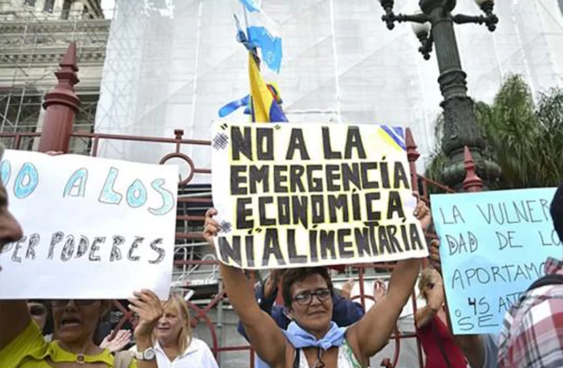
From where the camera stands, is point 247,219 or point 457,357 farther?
point 457,357

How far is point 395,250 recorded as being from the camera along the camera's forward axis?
6.95 feet

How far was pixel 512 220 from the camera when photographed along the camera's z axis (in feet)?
8.26

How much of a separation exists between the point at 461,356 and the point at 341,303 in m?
0.66

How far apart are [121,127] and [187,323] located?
11.2 metres

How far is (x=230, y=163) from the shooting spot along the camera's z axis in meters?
2.18

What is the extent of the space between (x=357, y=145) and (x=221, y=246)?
2.68ft

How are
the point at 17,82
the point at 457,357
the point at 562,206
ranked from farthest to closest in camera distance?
the point at 17,82
the point at 457,357
the point at 562,206

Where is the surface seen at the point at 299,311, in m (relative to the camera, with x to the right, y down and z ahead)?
(0.07, 0.49, 1.94)

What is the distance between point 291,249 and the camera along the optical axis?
2059 mm

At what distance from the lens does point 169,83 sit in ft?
41.3

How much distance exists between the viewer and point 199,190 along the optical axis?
11.1m

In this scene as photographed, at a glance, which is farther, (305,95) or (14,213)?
(305,95)

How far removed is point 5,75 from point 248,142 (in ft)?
56.4

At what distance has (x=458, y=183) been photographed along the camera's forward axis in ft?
13.2

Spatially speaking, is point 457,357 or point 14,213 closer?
point 14,213

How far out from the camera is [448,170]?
406 cm

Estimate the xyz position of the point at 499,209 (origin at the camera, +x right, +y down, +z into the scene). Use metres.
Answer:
(1.10, 0.13, 2.54)

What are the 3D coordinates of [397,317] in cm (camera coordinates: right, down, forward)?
(45, 52, 196)

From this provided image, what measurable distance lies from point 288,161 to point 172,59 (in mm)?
11314

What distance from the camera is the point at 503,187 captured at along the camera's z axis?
10.3 m

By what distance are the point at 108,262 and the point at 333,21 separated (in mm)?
11606

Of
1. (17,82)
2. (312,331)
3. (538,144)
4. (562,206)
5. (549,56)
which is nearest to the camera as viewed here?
(562,206)
